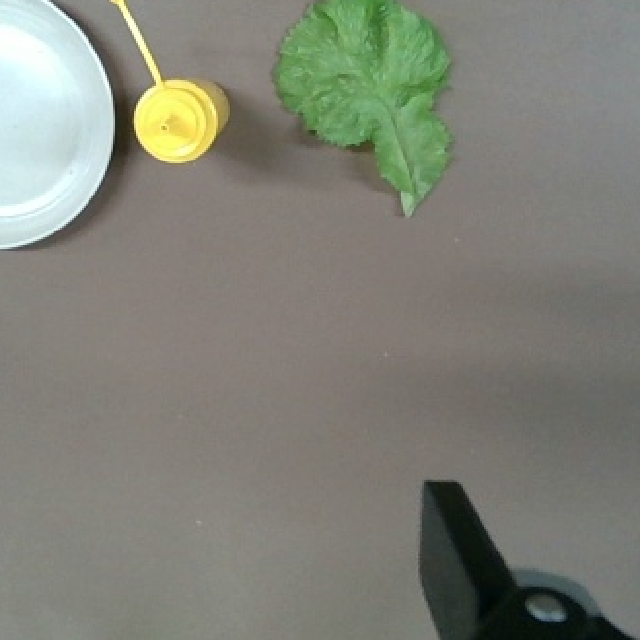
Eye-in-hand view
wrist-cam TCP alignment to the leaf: right 0.090 metres and up 0.126 metres
